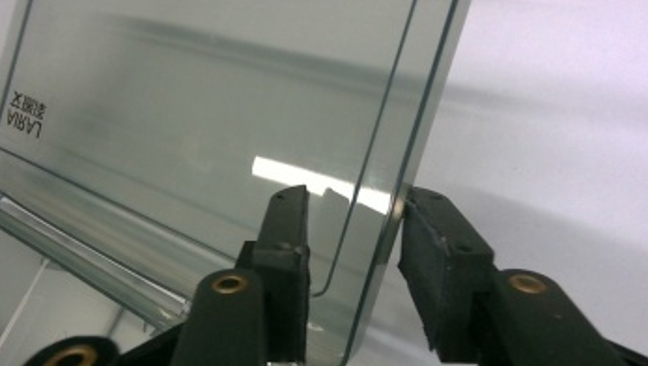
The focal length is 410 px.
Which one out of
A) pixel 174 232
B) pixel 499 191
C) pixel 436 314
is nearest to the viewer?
pixel 436 314

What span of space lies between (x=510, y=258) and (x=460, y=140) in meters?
0.044

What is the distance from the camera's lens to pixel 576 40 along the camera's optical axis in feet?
0.479

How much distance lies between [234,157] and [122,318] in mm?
77

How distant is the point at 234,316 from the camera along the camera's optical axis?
0.201 ft

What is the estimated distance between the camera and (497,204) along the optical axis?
134 mm

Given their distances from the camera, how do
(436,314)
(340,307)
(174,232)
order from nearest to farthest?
(436,314) < (340,307) < (174,232)

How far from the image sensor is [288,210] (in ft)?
0.303

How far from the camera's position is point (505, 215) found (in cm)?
13.2

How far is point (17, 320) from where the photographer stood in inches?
4.82

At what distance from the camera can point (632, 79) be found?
5.33 inches

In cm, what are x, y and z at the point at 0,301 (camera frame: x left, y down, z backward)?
(13.3, 4.9, -16.4)

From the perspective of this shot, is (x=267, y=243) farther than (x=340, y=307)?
No

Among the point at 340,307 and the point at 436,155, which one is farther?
the point at 436,155

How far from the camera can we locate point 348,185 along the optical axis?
13.2cm

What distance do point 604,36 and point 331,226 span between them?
0.117 m

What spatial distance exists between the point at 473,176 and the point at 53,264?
141 millimetres

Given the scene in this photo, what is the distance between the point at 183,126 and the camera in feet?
0.538

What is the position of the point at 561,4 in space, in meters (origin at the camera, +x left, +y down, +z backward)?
(-0.088, -0.066, -0.152)

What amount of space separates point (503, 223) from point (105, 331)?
149mm

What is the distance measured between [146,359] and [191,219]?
0.328ft

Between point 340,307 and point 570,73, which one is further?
point 570,73

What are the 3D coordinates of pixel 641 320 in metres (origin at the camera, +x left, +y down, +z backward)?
(-0.089, 0.038, -0.112)
